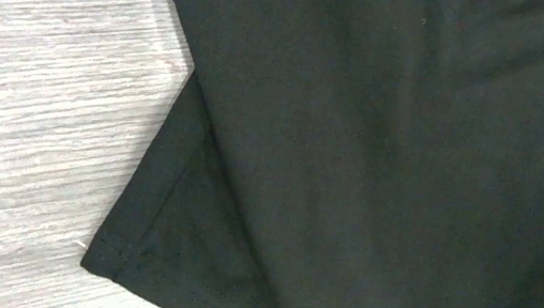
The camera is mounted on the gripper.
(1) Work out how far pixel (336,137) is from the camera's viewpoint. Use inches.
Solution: Close to 9.7 inches.
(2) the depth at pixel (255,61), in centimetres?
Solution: Its depth is about 22.0 centimetres.
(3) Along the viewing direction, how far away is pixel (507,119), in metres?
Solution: I'd estimate 0.273 metres.
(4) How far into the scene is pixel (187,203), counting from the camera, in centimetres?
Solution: It's roughly 23.9 centimetres from the lens.
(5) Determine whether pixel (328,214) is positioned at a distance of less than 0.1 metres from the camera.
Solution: no
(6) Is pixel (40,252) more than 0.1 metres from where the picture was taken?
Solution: yes
